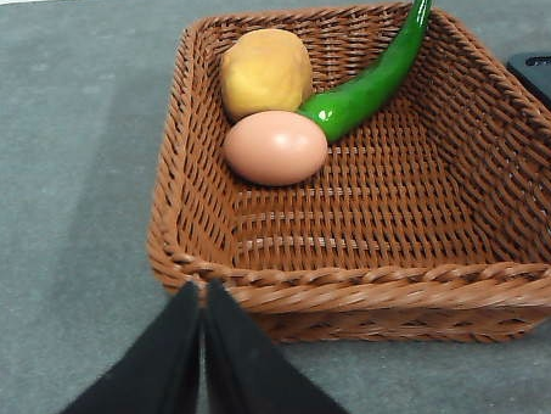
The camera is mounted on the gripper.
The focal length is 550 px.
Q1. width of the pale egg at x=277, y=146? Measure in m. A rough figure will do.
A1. 0.06 m

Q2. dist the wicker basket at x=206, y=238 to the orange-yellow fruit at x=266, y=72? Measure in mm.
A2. 131 mm

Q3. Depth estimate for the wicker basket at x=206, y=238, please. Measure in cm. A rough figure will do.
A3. 26 cm

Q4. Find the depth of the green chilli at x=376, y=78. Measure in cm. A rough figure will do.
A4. 37 cm

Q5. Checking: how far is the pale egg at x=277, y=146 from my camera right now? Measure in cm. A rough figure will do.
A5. 31 cm

